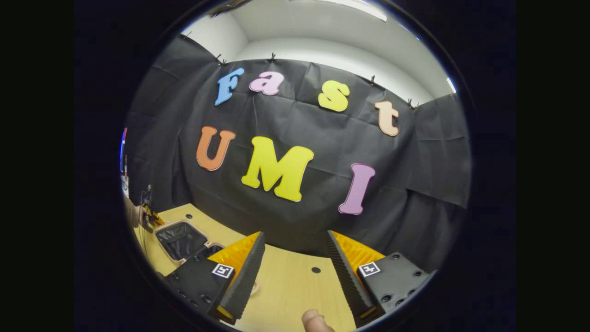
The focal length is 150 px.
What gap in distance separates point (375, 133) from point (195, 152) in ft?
4.212

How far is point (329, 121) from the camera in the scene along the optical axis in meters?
0.815

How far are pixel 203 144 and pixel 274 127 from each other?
569 millimetres

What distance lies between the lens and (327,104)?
80.4 centimetres

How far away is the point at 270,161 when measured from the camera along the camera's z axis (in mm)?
867

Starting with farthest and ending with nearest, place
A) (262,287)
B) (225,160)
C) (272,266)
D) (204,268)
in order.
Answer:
(225,160) > (272,266) > (262,287) > (204,268)

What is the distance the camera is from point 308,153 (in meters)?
0.833

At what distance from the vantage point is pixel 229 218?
0.975 m

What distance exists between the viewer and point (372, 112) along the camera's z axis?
2.591ft

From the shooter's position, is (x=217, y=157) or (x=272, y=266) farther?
(x=217, y=157)

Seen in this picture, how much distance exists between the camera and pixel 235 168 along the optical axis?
36.12 inches

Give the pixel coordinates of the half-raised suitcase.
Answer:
[180, 240]

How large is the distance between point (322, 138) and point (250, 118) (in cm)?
47.8

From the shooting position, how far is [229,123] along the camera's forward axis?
0.923 metres

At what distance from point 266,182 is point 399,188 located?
2.860 feet

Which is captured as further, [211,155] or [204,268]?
[211,155]

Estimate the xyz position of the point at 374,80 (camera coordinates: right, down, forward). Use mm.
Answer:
(673, -933, 846)

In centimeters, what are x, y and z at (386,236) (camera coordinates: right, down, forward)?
(64.8, 44.1, 83.1)
